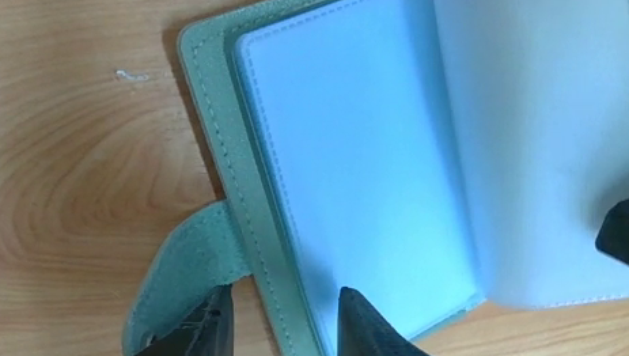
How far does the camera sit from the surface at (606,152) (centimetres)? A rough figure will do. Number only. 14
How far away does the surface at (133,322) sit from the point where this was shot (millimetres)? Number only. 131
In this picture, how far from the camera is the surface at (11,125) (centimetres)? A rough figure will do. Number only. 12
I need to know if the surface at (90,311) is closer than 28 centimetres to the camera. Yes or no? yes
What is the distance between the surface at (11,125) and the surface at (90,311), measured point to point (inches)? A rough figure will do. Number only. 2
